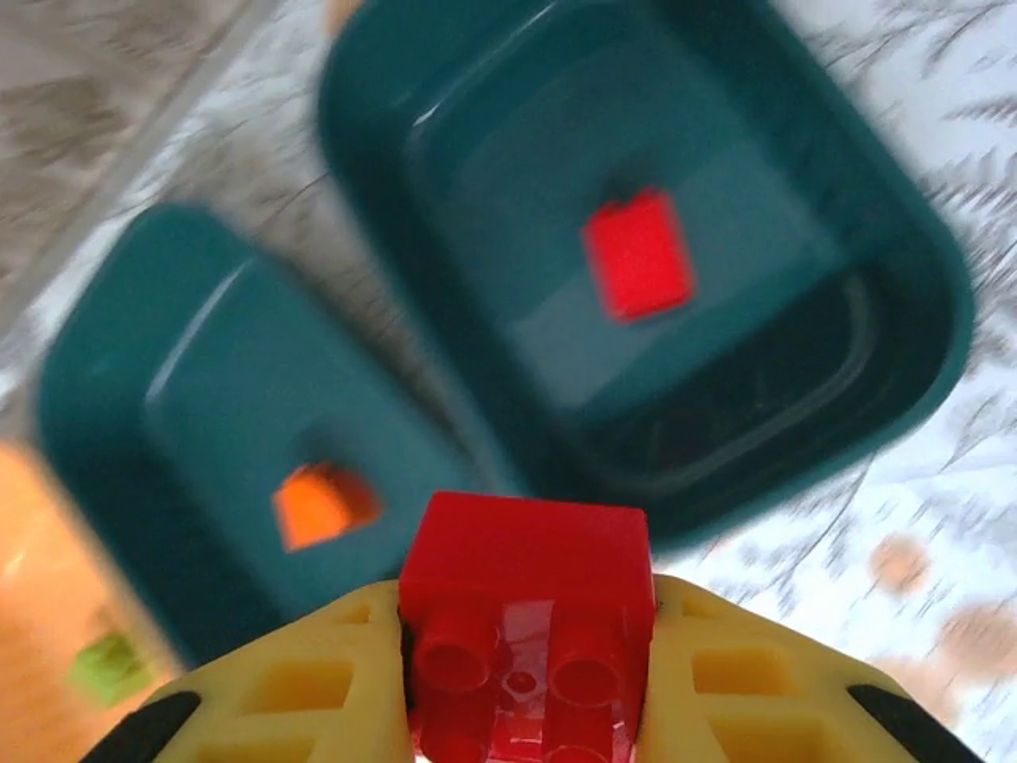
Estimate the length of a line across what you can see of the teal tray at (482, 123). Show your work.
True size ≈ 16.3 cm
Opposite edges: (422, 330), (851, 108)
Size in pixels = √((851 - 422)² + (330 - 108)²) = 483 px
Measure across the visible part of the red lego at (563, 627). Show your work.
True size ≈ 2.9 cm
Opposite edges: (409, 627), (652, 627)
Size in pixels = 652 - 409 = 243 px
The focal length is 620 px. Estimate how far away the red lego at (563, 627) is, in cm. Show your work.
Distance from the camera = focal length · true size / size in pixels = 620 · 2.9 / 243 = 7.4 cm
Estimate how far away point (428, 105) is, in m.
0.293
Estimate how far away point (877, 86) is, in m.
0.245
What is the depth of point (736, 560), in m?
0.259
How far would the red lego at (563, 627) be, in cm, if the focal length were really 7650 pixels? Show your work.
Distance from the camera = focal length · true size / size in pixels = 7650 · 2.9 / 243 = 91.3 cm
